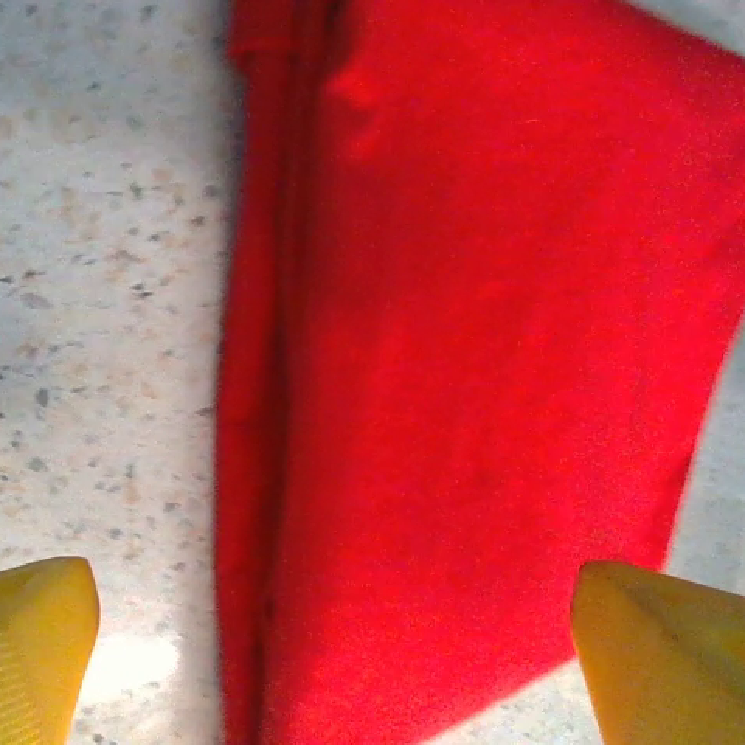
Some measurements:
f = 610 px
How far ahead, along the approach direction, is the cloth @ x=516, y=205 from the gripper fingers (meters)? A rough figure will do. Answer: 0.08 m
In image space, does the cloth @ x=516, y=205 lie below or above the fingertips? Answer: above
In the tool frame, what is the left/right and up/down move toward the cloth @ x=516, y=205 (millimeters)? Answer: right by 44 mm and up by 42 mm
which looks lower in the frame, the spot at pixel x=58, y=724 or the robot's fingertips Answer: the spot at pixel x=58, y=724
